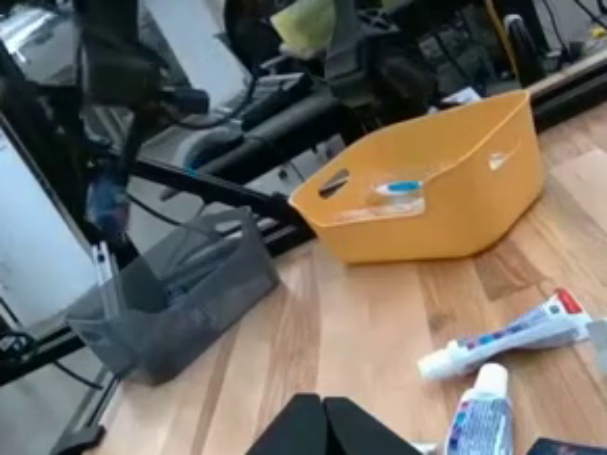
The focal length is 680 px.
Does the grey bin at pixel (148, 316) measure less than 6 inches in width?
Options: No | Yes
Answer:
No
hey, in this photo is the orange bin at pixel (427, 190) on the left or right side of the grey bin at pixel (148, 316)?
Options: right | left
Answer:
right
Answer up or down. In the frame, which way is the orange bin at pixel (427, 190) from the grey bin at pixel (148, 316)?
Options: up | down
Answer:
up
